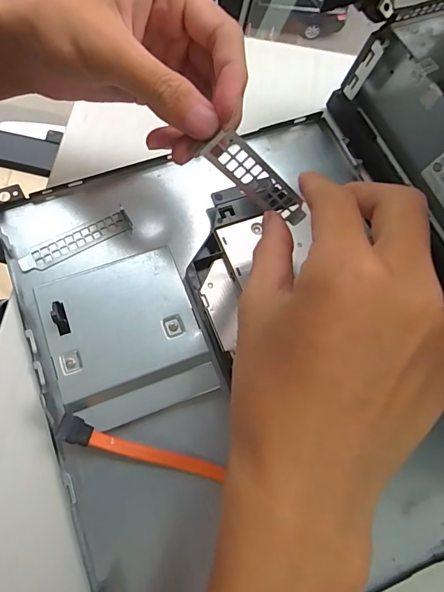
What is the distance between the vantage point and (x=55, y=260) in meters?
0.26

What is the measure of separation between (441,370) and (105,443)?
0.557 ft

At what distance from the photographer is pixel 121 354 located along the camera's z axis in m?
0.24

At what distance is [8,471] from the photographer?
0.734 feet

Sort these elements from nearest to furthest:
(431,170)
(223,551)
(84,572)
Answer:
(223,551) → (84,572) → (431,170)

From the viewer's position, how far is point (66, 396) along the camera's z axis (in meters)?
0.23

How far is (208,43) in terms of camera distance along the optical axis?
19.5 cm

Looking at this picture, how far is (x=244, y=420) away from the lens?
0.16m

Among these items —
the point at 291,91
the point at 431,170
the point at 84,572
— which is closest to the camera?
the point at 84,572

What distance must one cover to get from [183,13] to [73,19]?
55 millimetres

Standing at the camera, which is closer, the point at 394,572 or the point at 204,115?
the point at 204,115

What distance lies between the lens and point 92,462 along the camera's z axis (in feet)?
0.77

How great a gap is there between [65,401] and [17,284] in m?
0.09

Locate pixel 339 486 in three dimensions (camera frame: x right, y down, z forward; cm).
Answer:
(3.8, 6.5, 15.3)

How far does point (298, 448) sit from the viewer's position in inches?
5.88

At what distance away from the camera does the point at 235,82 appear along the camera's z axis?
0.18 m

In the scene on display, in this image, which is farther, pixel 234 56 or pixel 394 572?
pixel 394 572

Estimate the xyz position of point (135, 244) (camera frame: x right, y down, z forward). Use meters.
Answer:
(-0.065, -0.038, 0.276)

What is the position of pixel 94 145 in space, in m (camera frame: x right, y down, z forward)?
(-0.103, -0.120, 0.295)

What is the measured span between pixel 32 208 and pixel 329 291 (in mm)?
225

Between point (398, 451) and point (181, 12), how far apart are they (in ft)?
0.72

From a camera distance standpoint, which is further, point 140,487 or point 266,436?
point 140,487

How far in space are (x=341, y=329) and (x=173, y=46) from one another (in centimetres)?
17.5
